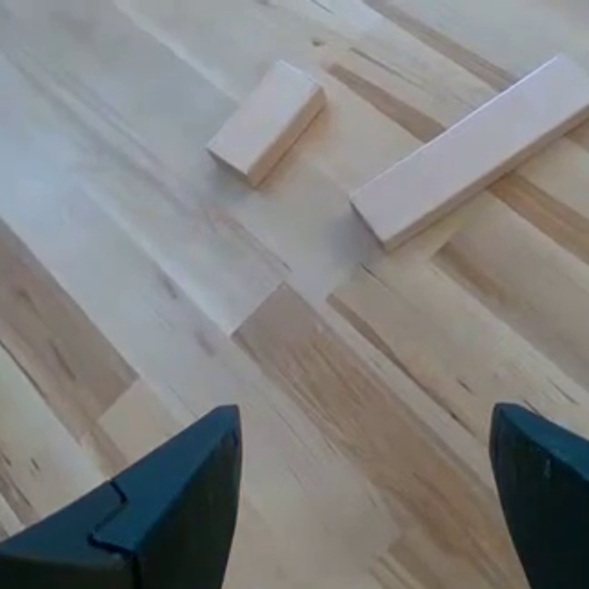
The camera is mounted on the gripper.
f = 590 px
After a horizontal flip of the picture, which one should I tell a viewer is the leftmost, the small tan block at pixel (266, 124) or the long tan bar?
the long tan bar
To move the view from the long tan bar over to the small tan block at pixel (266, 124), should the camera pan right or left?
left
